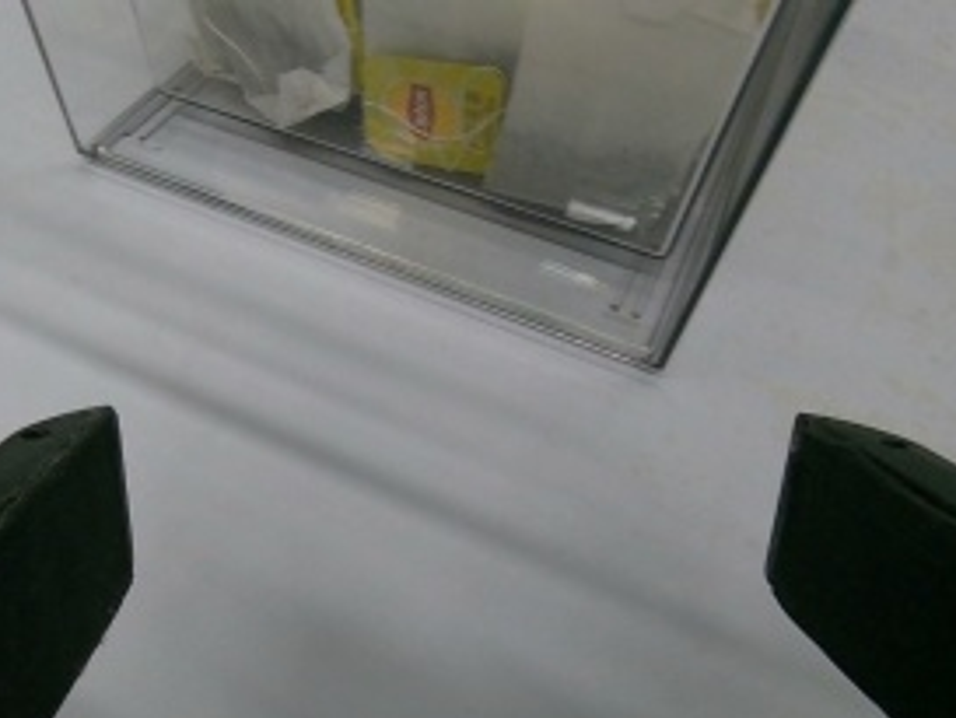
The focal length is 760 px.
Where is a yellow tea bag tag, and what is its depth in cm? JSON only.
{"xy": [439, 106], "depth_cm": 16.7}
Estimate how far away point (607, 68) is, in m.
0.142
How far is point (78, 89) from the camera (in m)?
0.195
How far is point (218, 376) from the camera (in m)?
0.161
